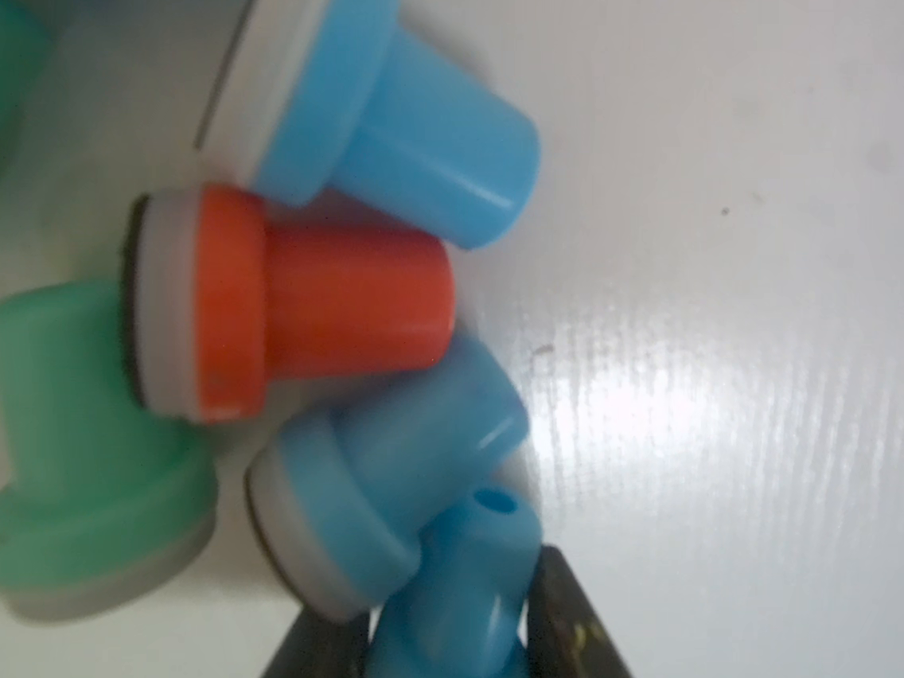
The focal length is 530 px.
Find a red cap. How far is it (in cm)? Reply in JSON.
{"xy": [301, 301], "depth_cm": 6.1}
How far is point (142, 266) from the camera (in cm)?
5.3
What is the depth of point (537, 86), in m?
0.074
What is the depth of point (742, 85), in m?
0.077
